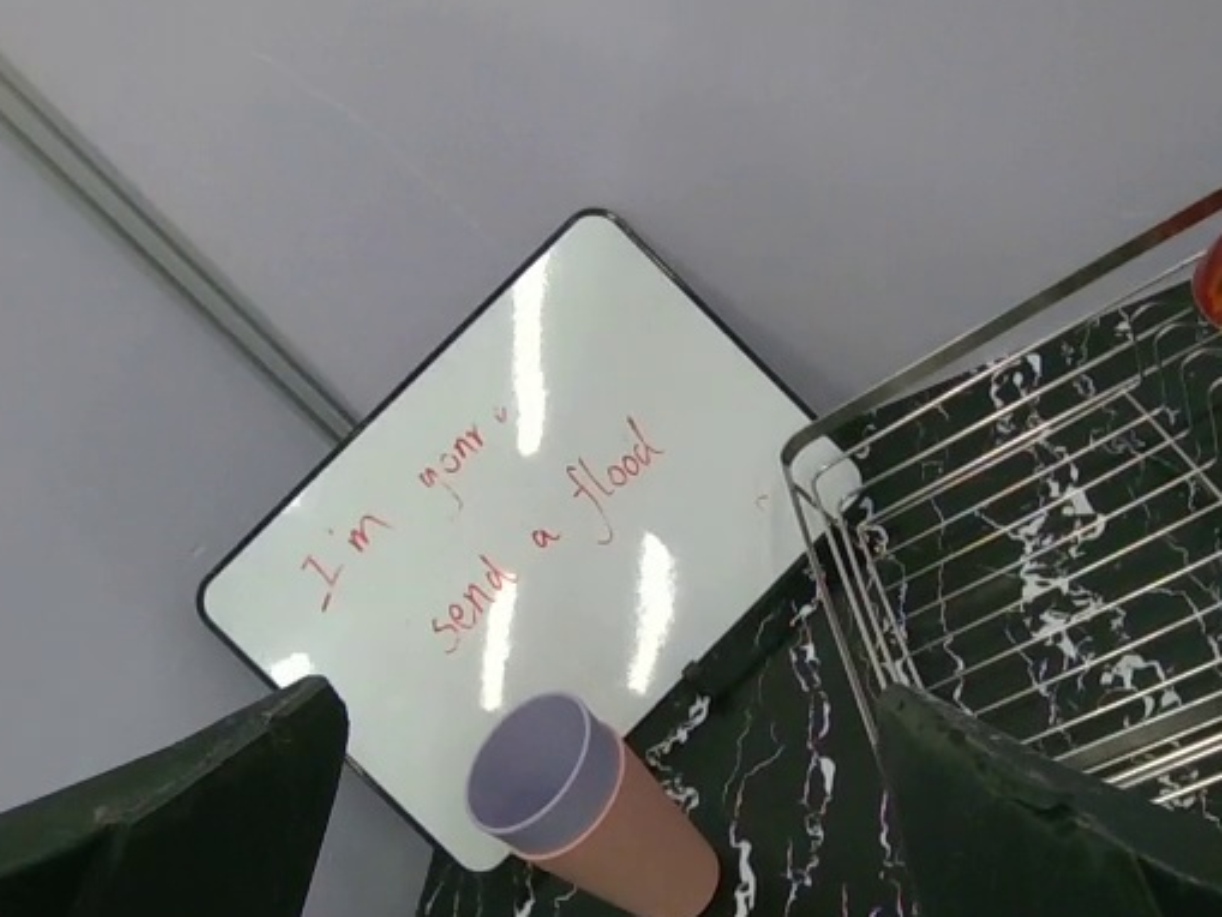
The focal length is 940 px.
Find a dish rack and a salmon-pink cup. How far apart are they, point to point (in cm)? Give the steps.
Dish rack: at (1052, 514), depth ~ 60.9 cm
Salmon-pink cup: at (538, 750), depth ~ 53.7 cm
Difference in the image plane ~ 35.8 cm
Depth difference = 60.9 - 53.7 = 7.2 cm
Total distance = sqrt(difference in the image plane**2 + depth difference**2) = sqrt(35.8**2 + 7.2**2) = 36.5 cm
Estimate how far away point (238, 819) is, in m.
0.11
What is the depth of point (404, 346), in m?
0.79
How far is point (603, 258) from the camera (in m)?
0.68
